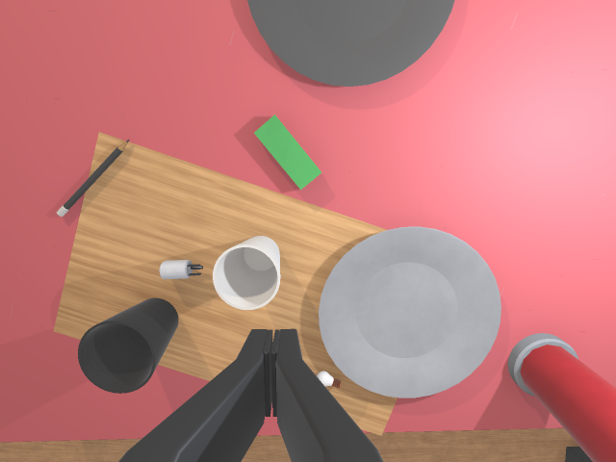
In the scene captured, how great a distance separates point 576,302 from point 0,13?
0.86 metres

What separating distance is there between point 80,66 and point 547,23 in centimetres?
59.3

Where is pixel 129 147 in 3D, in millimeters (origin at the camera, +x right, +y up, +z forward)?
(-239, 111, 501)

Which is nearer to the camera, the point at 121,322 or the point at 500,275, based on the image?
the point at 121,322

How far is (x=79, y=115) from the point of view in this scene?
0.49 m

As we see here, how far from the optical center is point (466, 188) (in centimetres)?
50.1

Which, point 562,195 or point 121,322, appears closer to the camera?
point 121,322

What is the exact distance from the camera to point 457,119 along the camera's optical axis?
0.49 metres

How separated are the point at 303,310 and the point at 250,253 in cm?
11.2

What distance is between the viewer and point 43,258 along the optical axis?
0.53 metres

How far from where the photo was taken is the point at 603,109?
47.9 centimetres

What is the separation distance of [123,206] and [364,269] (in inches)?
13.48

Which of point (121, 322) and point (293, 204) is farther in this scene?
point (293, 204)

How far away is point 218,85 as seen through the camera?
484mm

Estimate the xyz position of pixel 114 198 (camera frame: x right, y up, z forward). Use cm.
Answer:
(-26.6, 4.4, 51.3)

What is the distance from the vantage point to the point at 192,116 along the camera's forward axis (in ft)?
1.61

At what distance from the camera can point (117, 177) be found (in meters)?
0.51
